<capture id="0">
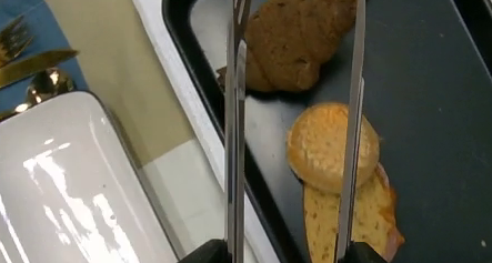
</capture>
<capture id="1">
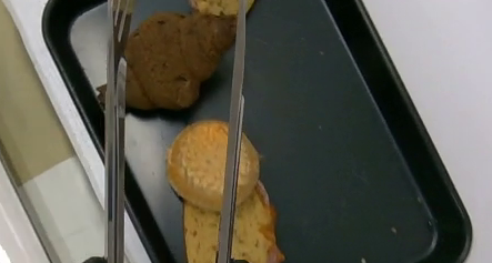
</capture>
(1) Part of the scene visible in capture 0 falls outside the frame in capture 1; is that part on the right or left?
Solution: left
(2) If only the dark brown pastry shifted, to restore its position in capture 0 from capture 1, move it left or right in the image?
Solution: right
